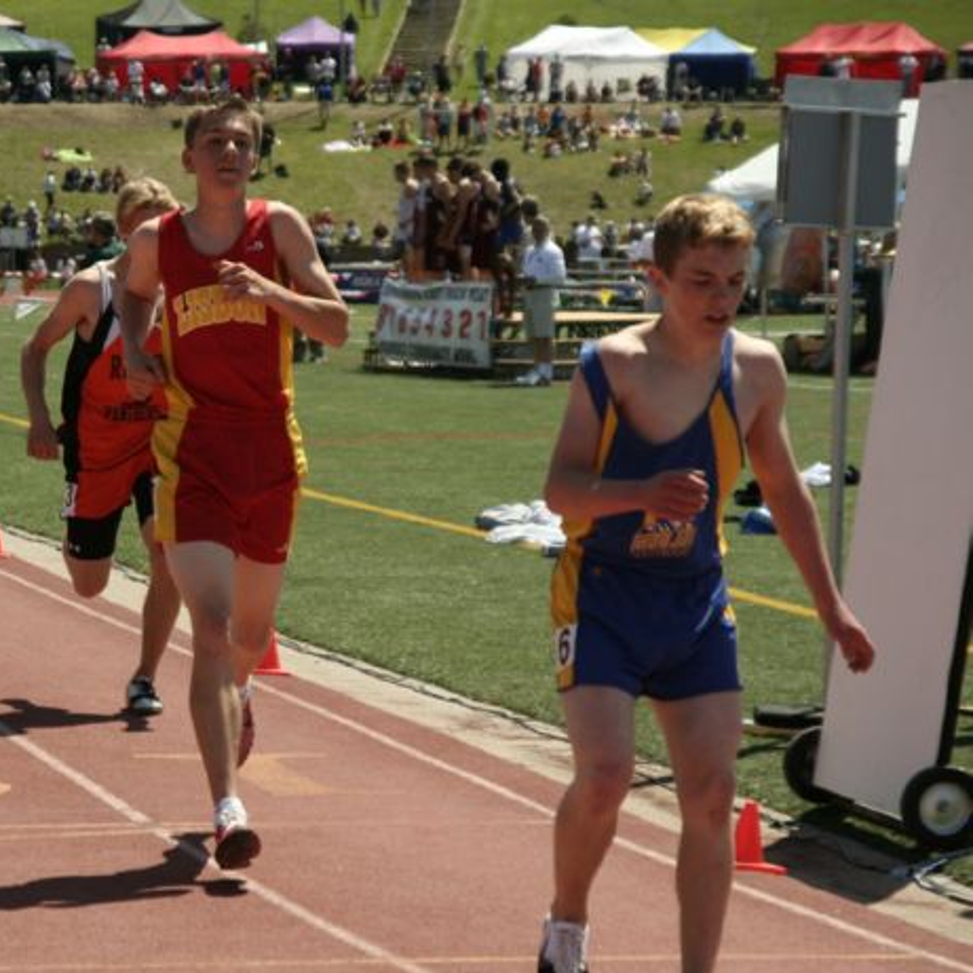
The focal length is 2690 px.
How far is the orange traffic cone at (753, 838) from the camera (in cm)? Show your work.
Endpoints: (746, 800), (776, 874)
Real span ≈ 25.5 cm
Apparent span = √((776 - 746)² + (874 - 800)²) = 80 px
Distance = focal length · real span / apparent span = 2690 · 25.5 / 80 = 857.4 cm
